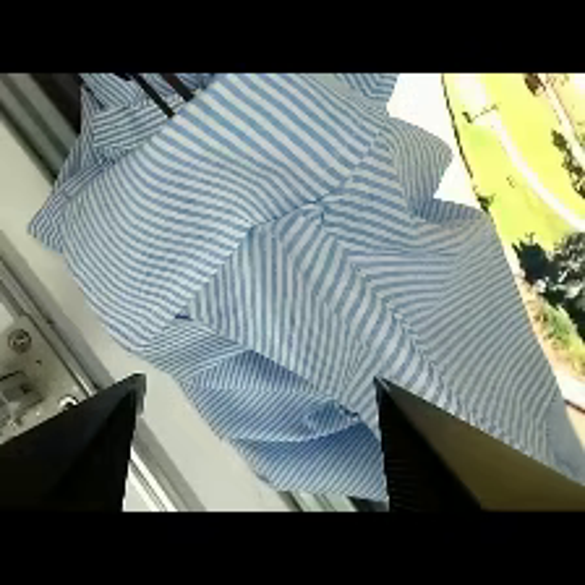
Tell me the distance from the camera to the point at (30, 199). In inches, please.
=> 20.9
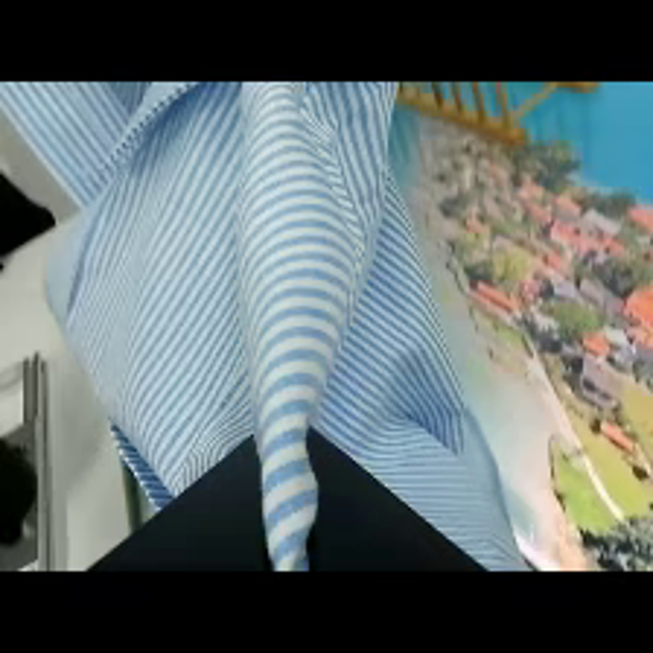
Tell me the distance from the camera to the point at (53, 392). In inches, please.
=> 31.3
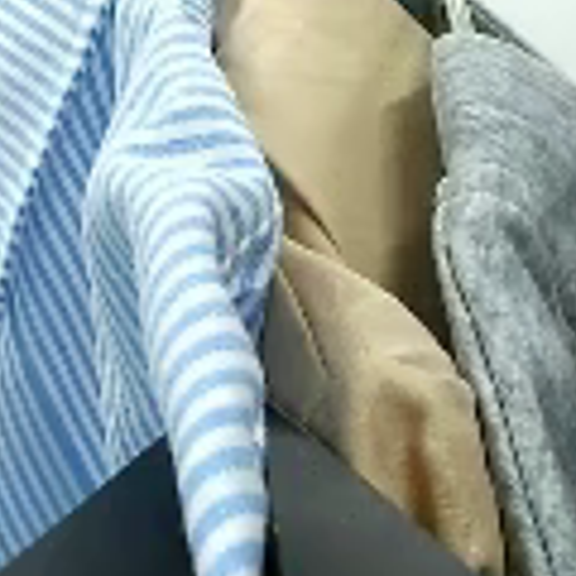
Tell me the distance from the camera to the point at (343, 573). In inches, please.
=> 4.4
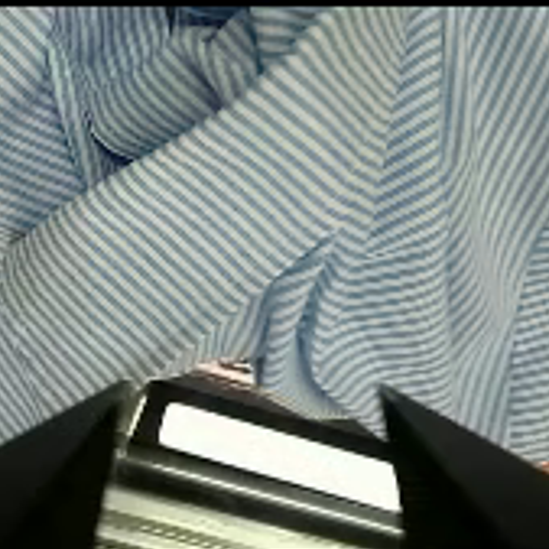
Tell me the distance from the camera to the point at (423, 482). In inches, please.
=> 4.9
